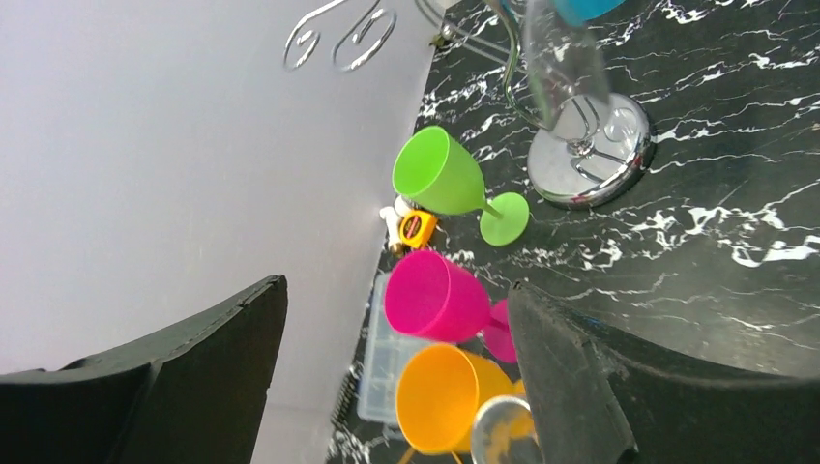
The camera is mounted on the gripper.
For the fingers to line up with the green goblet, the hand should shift 0.04m to the right.
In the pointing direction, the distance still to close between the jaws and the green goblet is 0.23m.
